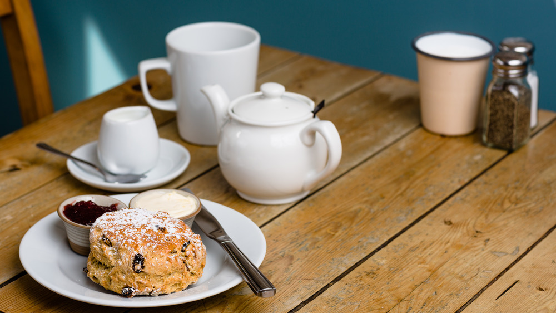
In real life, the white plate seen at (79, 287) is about nineteen centimetres long.
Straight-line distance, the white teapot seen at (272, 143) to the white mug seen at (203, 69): sixteen centimetres.
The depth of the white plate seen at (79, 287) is sixty-seven centimetres.
